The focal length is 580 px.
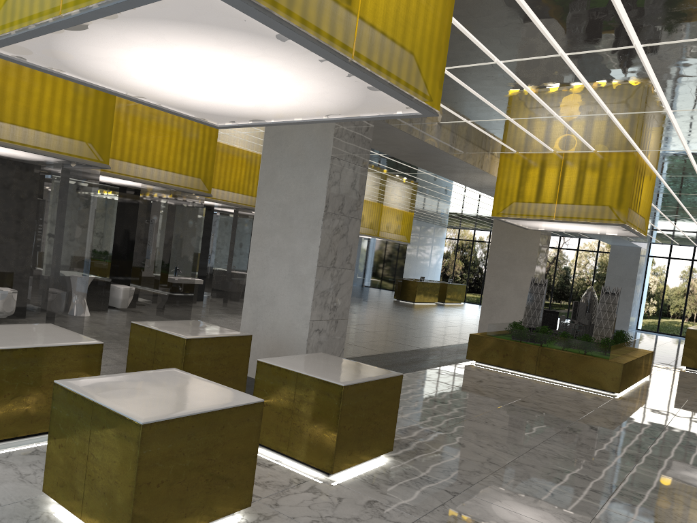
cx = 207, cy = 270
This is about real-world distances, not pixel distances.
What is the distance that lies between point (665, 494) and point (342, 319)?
214 inches

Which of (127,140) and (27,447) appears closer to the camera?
(27,447)

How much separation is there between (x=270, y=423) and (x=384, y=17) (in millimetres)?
4791

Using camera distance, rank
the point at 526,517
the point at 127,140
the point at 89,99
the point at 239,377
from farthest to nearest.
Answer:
1. the point at 127,140
2. the point at 89,99
3. the point at 239,377
4. the point at 526,517

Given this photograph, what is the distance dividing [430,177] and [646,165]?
7477mm

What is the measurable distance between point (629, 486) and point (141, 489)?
7.10m

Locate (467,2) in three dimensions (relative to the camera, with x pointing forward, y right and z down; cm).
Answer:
(717, 322, -330)

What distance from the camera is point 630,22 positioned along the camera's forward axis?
7.27 meters

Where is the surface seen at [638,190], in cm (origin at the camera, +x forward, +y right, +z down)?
(1456, 1082, -200)

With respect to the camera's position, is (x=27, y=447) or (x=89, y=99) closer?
(x=27, y=447)

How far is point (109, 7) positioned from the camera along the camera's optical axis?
401 centimetres

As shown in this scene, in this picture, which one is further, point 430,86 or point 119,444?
point 430,86

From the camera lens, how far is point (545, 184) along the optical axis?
15.1 meters

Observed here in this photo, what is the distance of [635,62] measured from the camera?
842 cm

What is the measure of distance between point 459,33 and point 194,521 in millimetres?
7297

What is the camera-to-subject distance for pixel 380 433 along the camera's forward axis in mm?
7458

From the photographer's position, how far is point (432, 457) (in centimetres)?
801

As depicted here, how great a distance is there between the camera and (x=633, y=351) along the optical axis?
1713 centimetres

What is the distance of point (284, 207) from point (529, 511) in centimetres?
638

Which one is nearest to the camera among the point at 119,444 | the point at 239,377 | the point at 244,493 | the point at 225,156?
the point at 119,444

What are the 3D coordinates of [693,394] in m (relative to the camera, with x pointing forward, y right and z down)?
(15.90, 13.31, 3.40)

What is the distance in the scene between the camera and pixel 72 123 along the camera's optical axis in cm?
1183

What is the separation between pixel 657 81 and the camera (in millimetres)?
9185
